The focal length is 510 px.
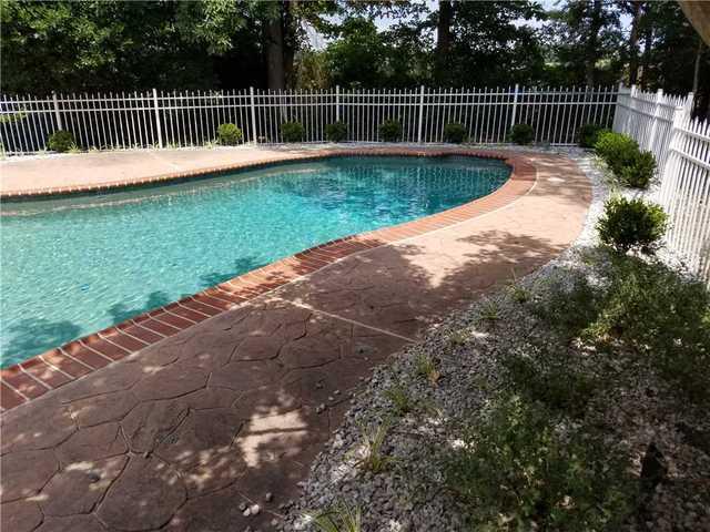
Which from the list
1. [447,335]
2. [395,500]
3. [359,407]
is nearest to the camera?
[395,500]

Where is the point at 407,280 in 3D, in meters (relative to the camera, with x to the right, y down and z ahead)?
(0.50, 0.14, 4.86)

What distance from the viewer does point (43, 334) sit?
15.6ft

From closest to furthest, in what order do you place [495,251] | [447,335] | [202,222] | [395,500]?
[395,500]
[447,335]
[495,251]
[202,222]

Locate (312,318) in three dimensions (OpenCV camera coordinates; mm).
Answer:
(-342, 422, 4105)

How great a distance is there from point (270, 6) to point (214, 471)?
46.9 ft

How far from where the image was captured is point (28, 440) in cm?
276

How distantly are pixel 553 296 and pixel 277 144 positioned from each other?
1249 cm

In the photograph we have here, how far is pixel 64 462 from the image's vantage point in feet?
8.52

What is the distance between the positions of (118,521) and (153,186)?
882cm

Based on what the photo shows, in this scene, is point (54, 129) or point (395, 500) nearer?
point (395, 500)

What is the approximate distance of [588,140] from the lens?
44.0ft

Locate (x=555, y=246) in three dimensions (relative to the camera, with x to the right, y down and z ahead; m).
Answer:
(2.27, -0.22, 5.83)

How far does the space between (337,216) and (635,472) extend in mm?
6714

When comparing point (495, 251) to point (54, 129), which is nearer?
point (495, 251)

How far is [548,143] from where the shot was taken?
14961 mm

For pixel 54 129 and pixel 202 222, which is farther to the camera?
pixel 54 129

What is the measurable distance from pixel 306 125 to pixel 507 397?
48.3ft

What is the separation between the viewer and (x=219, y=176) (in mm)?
11203

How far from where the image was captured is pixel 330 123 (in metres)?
15.6

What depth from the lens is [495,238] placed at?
617cm

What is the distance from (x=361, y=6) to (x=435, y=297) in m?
16.1

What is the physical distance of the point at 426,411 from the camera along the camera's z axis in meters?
2.92
